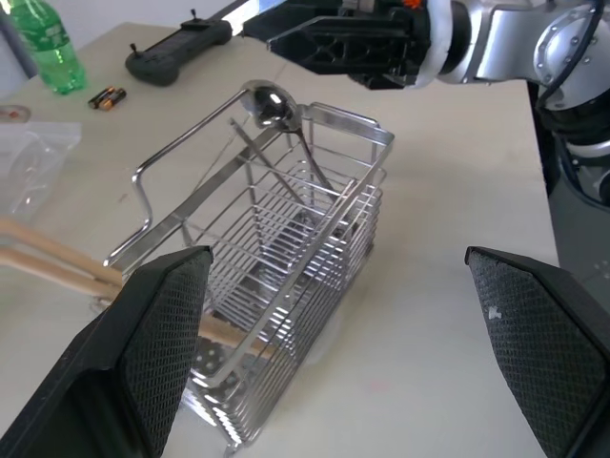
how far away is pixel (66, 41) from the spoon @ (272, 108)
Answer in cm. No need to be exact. approximately 48 cm
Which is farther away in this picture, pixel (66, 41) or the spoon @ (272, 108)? pixel (66, 41)
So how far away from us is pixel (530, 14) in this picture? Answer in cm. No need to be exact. approximately 23 cm
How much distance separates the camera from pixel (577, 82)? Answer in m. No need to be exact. approximately 0.24 m
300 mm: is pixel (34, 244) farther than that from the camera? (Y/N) N
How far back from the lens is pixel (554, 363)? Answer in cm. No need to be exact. approximately 7 cm
